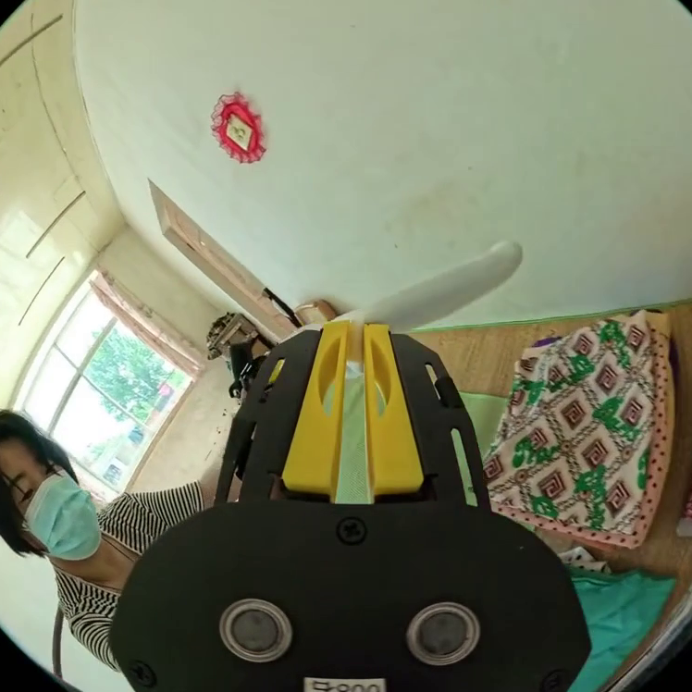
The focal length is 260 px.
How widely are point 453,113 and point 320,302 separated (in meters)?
1.251

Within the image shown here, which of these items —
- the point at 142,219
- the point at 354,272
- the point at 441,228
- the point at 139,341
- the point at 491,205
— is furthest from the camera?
the point at 139,341

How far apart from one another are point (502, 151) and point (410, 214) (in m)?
0.325

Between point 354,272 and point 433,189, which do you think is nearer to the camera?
point 433,189

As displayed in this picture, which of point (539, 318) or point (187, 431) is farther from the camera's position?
point (187, 431)

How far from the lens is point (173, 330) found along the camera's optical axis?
3502 mm

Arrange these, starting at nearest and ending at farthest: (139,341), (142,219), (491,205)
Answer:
(491,205), (142,219), (139,341)

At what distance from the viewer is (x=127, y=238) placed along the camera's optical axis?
3060mm

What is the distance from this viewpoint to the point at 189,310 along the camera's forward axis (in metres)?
3.644

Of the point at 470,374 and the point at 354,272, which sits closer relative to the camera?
the point at 470,374

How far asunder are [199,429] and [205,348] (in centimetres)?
131.2

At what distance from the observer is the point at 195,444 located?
3.646 m

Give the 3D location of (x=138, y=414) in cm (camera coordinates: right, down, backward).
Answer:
(-332.9, 114.9, -333.5)

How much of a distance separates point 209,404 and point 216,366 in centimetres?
62.2

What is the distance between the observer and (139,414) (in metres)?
3.345

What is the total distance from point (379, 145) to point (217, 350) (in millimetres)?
3180

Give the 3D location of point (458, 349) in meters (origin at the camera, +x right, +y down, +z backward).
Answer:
(0.432, 0.015, -0.948)

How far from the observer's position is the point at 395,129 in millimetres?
467

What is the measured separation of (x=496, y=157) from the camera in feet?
1.325

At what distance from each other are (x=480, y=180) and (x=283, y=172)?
0.654 m

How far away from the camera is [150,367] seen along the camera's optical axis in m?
3.434

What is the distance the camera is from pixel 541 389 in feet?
1.347

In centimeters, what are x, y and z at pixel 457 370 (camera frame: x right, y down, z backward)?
(40.4, 9.2, -89.5)
